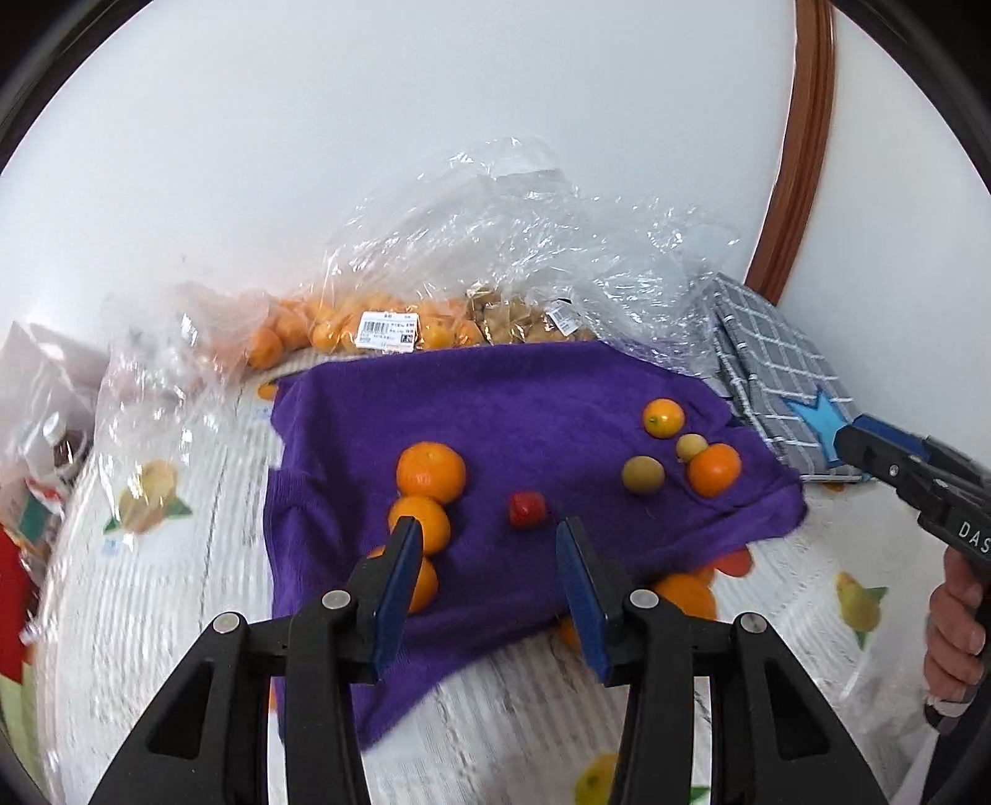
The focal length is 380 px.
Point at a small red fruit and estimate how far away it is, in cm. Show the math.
Pixel: (527, 508)
Edges: (508, 510), (547, 510)
Size in the image = 547 - 508 = 39 px
Real size ≈ 2.2 cm
Distance from the camera = focal length * real size / size in the image = 380 * 2.2 / 39 = 21.4 cm
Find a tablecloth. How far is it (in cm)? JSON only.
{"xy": [173, 557], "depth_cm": 16.6}
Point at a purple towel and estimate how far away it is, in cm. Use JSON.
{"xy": [495, 422], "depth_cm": 28.9}
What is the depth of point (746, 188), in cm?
42.6
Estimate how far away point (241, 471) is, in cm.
22.7
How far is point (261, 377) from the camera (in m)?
0.309
